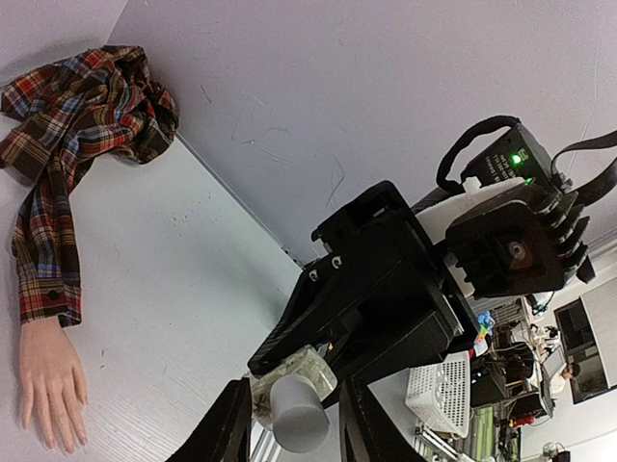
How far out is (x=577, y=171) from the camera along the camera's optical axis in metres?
0.450

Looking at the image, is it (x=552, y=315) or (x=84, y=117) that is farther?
(x=552, y=315)

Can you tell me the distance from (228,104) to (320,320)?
594 mm

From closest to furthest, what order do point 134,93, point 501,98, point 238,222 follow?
point 501,98 < point 134,93 < point 238,222

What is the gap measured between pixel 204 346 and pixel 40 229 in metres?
0.312

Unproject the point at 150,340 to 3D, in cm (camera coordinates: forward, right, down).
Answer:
(43.9, -22.5, 17.3)

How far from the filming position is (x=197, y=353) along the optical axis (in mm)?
482

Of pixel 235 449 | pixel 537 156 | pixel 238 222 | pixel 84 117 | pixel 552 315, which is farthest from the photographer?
pixel 552 315

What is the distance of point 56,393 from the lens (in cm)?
27.9

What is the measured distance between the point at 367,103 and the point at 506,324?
277.1cm

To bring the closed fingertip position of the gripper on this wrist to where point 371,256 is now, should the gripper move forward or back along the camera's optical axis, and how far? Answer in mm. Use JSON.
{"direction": "forward", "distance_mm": 46}

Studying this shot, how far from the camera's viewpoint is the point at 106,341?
0.389 metres

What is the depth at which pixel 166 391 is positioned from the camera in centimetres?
41.5

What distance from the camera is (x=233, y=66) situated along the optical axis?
0.577 meters

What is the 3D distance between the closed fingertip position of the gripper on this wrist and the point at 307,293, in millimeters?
78

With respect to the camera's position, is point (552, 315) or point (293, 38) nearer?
point (293, 38)

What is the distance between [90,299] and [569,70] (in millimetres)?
826

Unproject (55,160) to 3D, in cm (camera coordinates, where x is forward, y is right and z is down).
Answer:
(39.1, -36.7, -9.7)

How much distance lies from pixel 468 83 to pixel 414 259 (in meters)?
0.455

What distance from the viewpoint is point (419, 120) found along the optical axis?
0.522 metres

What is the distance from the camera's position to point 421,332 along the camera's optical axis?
13.4 cm

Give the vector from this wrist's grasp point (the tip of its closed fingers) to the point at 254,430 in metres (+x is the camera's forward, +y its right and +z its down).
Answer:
(0.373, -0.077, 0.288)

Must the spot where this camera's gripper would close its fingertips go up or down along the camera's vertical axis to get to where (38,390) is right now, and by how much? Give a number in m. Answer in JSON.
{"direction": "down", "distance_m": 0.142}

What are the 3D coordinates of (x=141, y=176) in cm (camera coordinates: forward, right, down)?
(55.9, -29.7, -9.1)

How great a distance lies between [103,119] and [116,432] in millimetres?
471

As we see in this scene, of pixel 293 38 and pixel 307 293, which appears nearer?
pixel 307 293

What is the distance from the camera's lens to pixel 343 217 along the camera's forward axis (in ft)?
0.559
